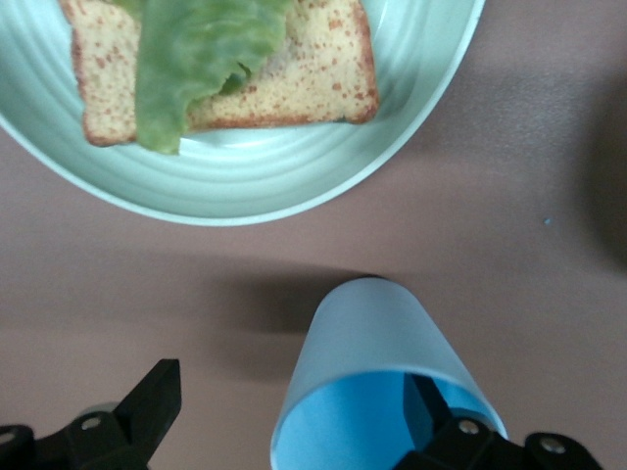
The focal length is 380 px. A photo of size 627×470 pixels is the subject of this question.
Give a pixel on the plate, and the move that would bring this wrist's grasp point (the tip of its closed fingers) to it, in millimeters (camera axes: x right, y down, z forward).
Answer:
(245, 186), offset (-21, -85, 1)

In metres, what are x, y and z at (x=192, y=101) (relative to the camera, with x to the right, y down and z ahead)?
(-0.043, -0.048, 0.132)

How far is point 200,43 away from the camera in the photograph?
11.9 centimetres

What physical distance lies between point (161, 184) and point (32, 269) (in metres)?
0.10

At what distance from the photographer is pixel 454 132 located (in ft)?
0.54

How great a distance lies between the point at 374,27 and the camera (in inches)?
5.72

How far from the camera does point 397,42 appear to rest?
146mm

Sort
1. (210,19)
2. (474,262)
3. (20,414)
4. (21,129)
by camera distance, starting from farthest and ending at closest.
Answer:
1. (20,414)
2. (474,262)
3. (21,129)
4. (210,19)

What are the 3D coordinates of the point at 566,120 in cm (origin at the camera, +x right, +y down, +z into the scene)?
(10.8, -5.1, 16.2)

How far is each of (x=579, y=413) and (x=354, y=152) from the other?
0.664 ft

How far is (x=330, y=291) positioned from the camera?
7.64 inches

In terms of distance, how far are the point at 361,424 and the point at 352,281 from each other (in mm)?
66

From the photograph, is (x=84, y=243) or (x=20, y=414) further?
(x=20, y=414)

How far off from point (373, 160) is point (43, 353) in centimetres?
21.2

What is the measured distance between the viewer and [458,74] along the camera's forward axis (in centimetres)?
15.8

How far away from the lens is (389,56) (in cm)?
14.7

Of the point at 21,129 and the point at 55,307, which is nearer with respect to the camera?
the point at 21,129

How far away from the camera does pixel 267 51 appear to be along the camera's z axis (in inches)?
4.81
